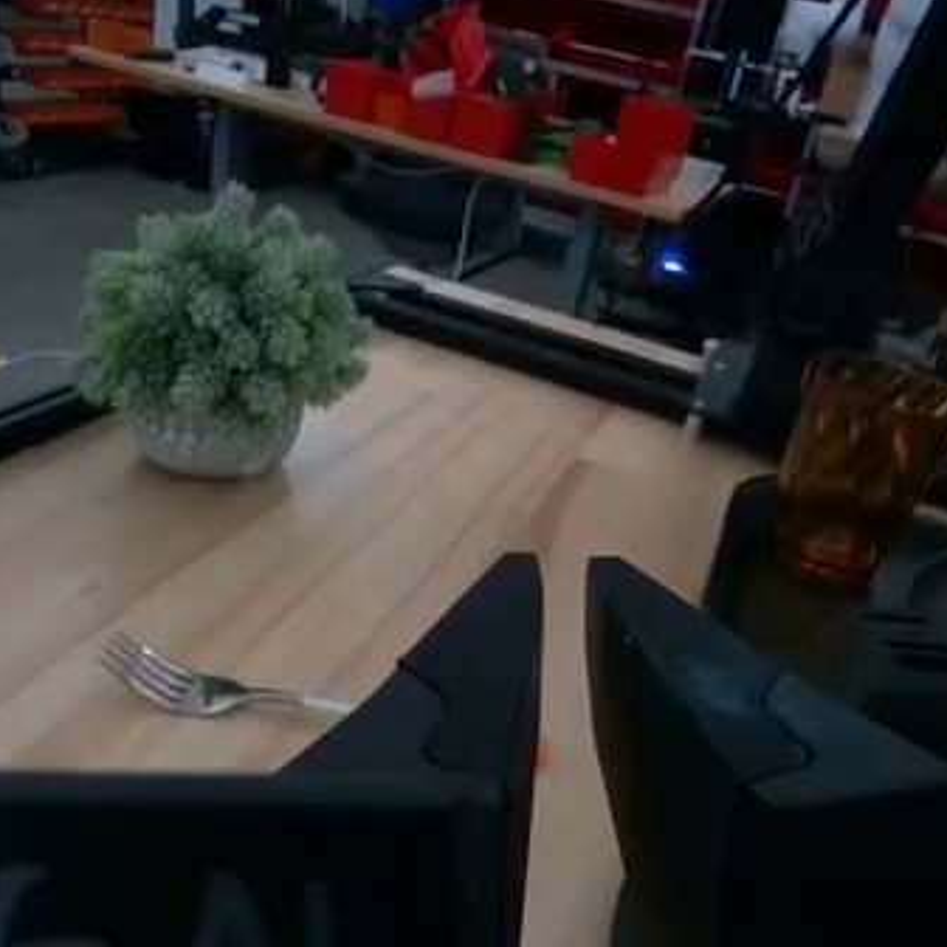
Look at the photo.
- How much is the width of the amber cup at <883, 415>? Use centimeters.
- Just about 7.4 cm.
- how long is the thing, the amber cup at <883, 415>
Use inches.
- Estimated 5.2 in.
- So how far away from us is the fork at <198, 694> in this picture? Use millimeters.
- That's 353 mm.
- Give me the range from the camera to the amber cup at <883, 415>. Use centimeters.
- Maybe 47.6 cm.
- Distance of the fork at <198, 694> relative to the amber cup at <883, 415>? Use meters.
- I get 0.360 m.
